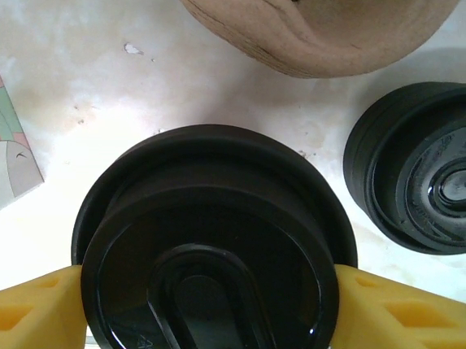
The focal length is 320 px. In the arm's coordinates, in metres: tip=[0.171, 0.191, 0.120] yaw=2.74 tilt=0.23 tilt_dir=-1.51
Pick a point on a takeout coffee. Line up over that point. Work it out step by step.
Takeout coffee: at (206, 249)
Spot straight below the gripper: (208, 283)
Error right in the picture ~ 0.001 m
Error up in the picture ~ 0.017 m
Picture right, in the arm's axes = (cos(yaw), sin(yaw)) = (cos(2.74), sin(2.74)) = (-0.920, 0.391)
Picture up, in the arm's axes = (-sin(yaw), cos(yaw)) = (-0.391, -0.920)
Move = error right * picture right + error up * picture up = 0.001 * (-0.920, 0.391) + 0.017 * (-0.391, -0.920) = (-0.008, -0.015) m
New position = tip + move = (0.171, 0.191) + (-0.008, -0.015) = (0.163, 0.176) m
Length of the move = sqrt((-0.008)**2 + (-0.015)**2) = 0.017 m
Lined up already (within 0.02 m)? 0.017 < 0.02, so yes
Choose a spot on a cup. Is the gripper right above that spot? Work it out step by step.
Cup: at (418, 180)
Spot straight below the gripper: (208, 283)
Error right in the picture ~ 0.093 m
Error up in the picture ~ 0.012 m
Picture right, in the arm's axes = (cos(yaw), sin(yaw)) = (cos(2.74), sin(2.74)) = (-0.920, 0.391)
Picture up, in the arm's axes = (-sin(yaw), cos(yaw)) = (-0.391, -0.920)
Move = error right * picture right + error up * picture up = 0.093 * (-0.920, 0.391) + 0.012 * (-0.391, -0.920) = (-0.090, 0.025) m
New position = tip + move = (0.171, 0.191) + (-0.090, 0.025) = (0.081, 0.216) m
Length of the move = sqrt((-0.090)**2 + 0.025**2) = 0.093 m
Lined up (within 0.02 m)? 0.093 >= 0.02, so no
